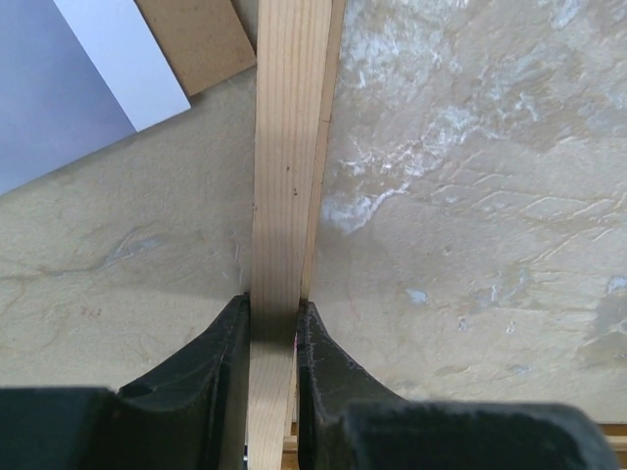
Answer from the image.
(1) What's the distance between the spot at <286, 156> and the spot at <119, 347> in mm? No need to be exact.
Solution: Approx. 112mm
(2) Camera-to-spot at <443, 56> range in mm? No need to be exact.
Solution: Approx. 110mm
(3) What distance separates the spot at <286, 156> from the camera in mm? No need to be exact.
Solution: Approx. 104mm
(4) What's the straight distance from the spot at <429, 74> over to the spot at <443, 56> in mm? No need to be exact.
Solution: Approx. 5mm
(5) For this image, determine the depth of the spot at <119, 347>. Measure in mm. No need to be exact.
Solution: Approx. 163mm
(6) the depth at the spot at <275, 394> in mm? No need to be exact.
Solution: Approx. 153mm
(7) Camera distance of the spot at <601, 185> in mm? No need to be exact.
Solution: Approx. 135mm
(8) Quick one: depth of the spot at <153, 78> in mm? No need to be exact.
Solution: Approx. 102mm
